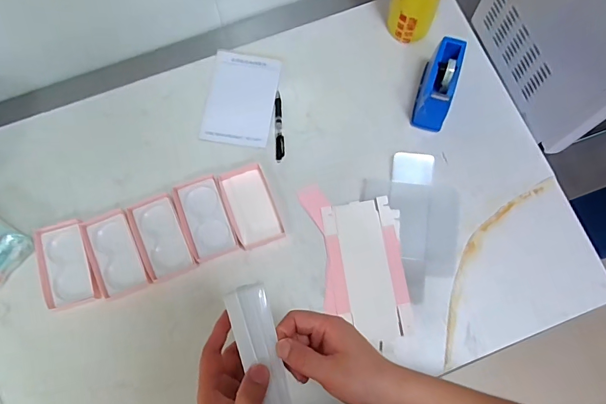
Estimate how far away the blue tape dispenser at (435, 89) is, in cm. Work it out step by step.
Opposite edges: (453, 37), (424, 130)
Physical size ~ 17.8 cm
Size in the image = sqrt((453 - 424)**2 + (130 - 37)**2) = 97 px
Focal length ~ 380 px
Depth = focal length * physical size / size in the image = 380 * 17.8 / 97 = 69.7 cm
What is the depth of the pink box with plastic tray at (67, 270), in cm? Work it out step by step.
Opposite edges: (52, 225), (74, 306)
Physical size ~ 14.7 cm
Size in the image = sqrt((74 - 52)**2 + (306 - 225)**2) = 84 px
Depth = focal length * physical size / size in the image = 380 * 14.7 / 84 = 66.5 cm
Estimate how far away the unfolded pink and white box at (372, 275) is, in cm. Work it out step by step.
Opposite edges: (353, 202), (380, 352)
Physical size ~ 26.6 cm
Size in the image = sqrt((380 - 353)**2 + (352 - 202)**2) = 152 px
Depth = focal length * physical size / size in the image = 380 * 26.6 / 152 = 66.5 cm
